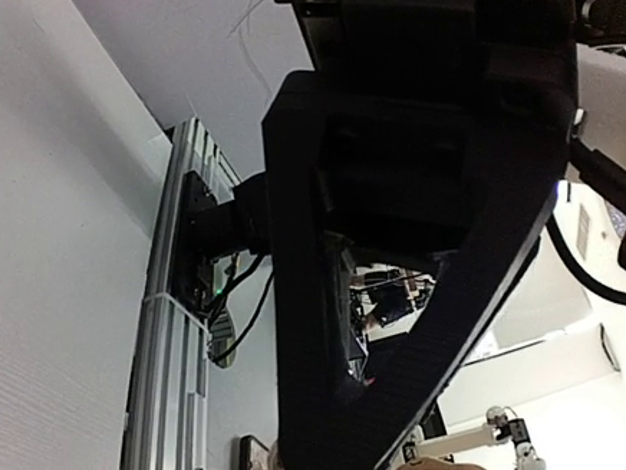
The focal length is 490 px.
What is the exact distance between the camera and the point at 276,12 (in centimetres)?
55.6

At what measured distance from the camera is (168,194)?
574 millimetres

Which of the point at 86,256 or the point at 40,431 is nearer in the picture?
the point at 40,431

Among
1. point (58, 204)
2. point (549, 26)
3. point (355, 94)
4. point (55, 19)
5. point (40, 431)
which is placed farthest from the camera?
point (55, 19)

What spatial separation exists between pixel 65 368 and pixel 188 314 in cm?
19.2

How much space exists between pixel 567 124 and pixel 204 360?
491 mm

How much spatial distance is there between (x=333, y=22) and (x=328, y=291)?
0.187 ft

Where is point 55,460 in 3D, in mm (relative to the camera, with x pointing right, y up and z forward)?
(-178, -157, 283)

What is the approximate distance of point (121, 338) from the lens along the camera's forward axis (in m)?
0.408

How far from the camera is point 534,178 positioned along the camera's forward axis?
0.087m

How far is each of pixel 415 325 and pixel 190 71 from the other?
1.941 ft

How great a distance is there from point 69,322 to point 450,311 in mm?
346

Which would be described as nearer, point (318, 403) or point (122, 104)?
point (318, 403)

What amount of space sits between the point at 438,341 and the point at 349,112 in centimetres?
5.0

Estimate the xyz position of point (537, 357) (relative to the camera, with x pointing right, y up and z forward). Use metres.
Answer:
(1.909, -1.019, 3.762)

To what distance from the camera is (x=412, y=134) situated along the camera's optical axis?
9.7 centimetres

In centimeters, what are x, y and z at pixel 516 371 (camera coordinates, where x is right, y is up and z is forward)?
(171.0, -113.0, 375.5)

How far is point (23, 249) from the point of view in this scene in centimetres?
32.4

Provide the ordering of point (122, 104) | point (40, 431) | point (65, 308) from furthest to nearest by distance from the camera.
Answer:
point (122, 104) > point (65, 308) > point (40, 431)

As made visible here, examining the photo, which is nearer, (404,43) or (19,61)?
(404,43)

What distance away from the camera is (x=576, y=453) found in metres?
3.171

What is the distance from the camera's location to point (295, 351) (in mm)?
93

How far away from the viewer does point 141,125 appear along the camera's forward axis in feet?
1.856
